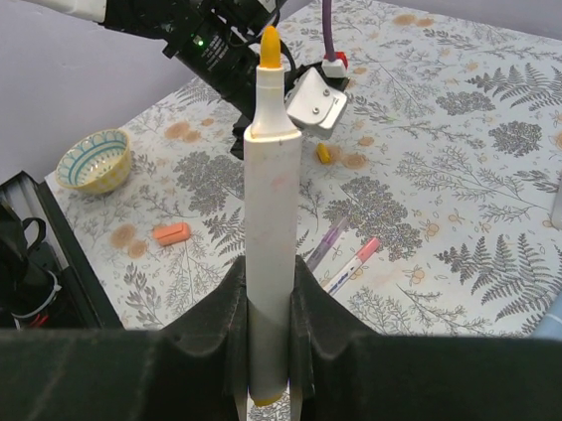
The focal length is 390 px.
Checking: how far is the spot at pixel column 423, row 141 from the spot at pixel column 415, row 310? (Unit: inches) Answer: About 9.3 in, straight-line.
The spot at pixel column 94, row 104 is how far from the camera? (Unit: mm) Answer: 713 mm from the camera.
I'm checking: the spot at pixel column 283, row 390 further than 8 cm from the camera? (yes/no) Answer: yes
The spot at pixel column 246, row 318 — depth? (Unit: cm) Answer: I'd estimate 9.7 cm.
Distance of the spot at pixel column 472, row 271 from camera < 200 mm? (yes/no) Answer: no
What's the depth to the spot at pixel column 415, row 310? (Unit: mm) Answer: Estimated at 372 mm.
